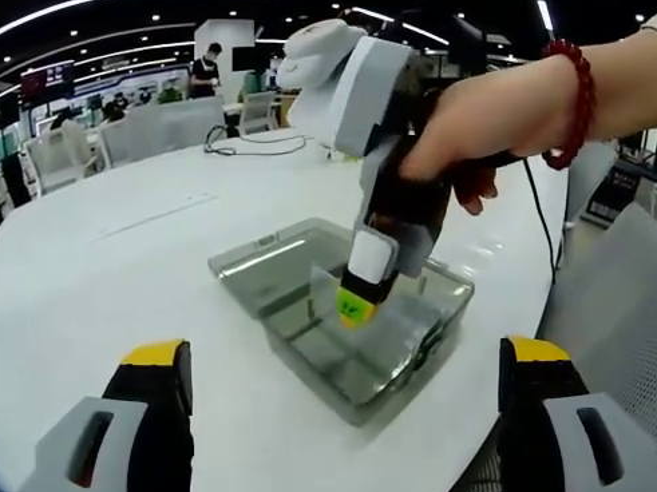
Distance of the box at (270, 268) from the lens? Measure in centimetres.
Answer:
29.9 centimetres
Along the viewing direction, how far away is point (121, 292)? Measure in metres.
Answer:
0.285 metres
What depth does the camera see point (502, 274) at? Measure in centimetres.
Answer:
31.7 centimetres
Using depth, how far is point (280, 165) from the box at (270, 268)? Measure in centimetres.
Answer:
48.3 centimetres
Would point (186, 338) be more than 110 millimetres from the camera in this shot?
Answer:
yes
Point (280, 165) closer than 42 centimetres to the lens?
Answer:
no
